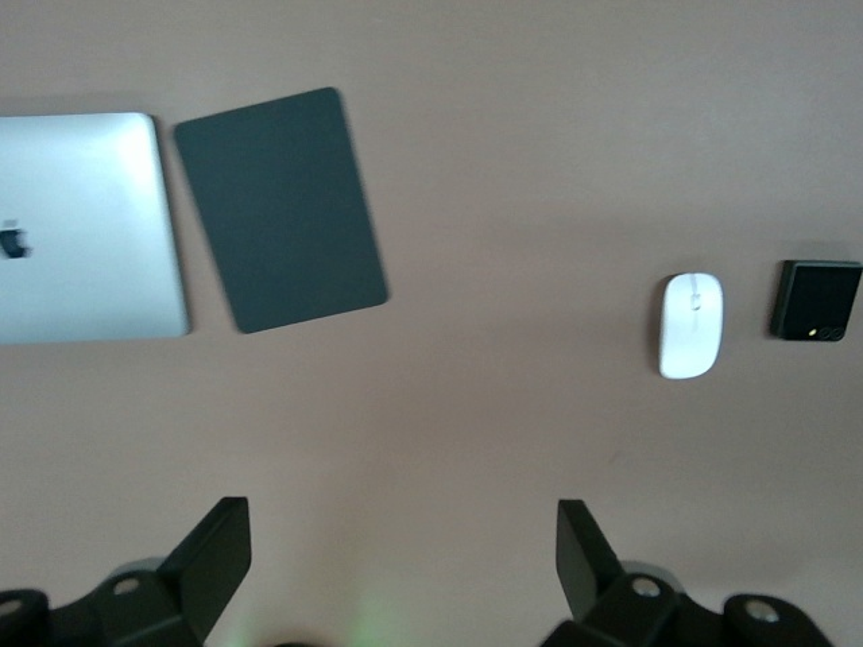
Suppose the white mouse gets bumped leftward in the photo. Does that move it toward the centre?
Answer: yes
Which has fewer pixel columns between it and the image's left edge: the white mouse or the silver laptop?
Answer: the silver laptop
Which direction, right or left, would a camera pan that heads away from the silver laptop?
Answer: right
